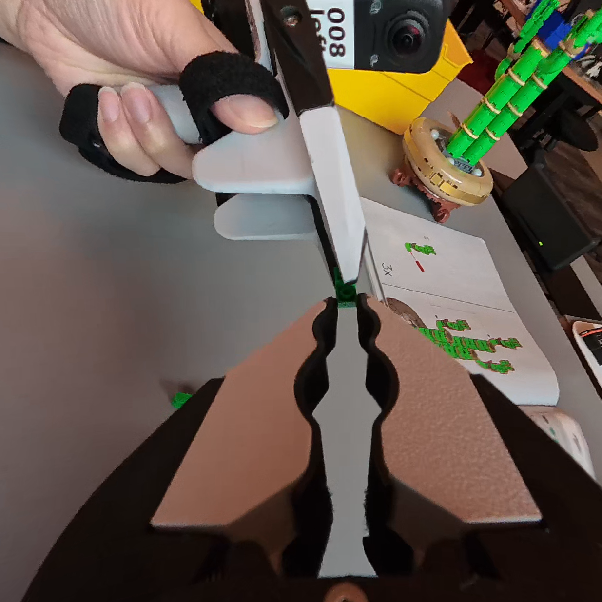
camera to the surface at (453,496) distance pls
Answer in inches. Close to 2.4in.
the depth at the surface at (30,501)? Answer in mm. Looks like 149mm.
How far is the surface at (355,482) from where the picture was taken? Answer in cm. Roughly 20.0cm.
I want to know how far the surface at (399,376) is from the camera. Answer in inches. It's about 3.6in away.
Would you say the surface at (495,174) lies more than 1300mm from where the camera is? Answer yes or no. no
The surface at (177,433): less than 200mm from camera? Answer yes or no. yes
